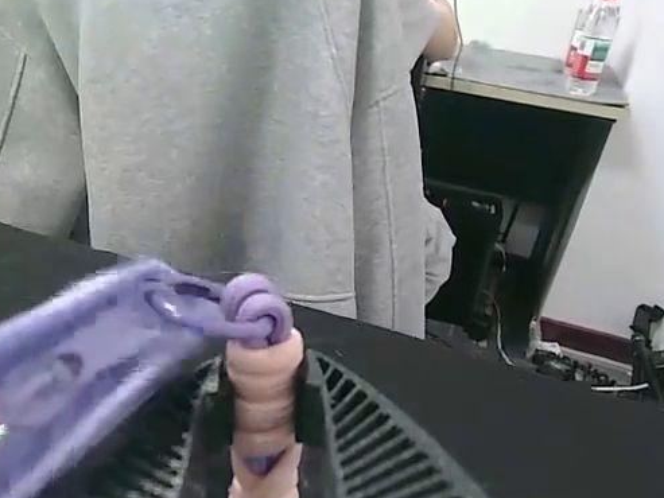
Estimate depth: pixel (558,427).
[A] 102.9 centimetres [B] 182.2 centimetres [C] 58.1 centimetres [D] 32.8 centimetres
[D]
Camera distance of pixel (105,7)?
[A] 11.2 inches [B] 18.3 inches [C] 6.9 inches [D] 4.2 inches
[B]
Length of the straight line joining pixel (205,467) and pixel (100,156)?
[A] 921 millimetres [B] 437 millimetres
[B]
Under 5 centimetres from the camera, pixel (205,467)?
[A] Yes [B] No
[B]
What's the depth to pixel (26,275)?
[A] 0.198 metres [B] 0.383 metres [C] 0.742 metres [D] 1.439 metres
[B]
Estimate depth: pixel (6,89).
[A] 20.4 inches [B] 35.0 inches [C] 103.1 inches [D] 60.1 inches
[A]
